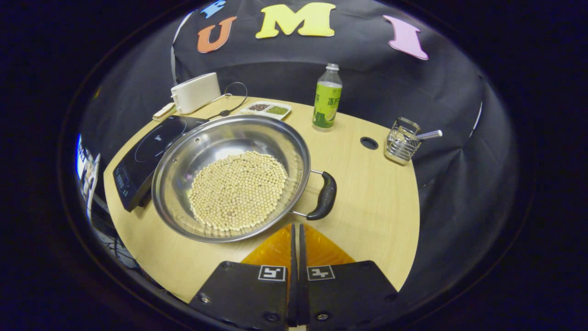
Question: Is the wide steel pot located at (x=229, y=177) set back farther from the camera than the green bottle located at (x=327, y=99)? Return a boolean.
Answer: false

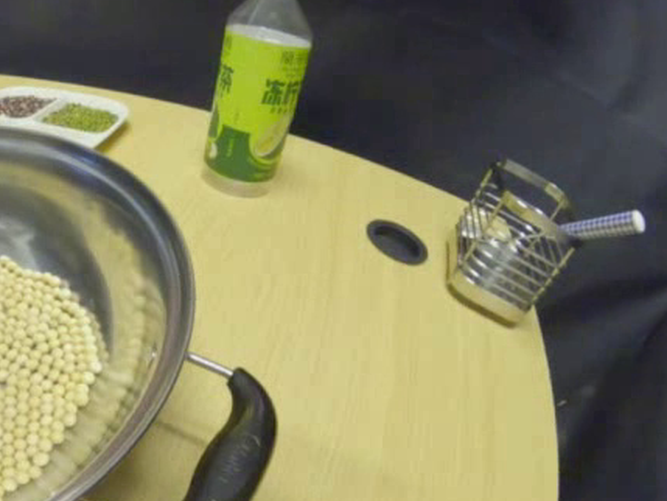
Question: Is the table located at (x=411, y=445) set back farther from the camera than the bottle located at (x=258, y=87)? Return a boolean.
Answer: false

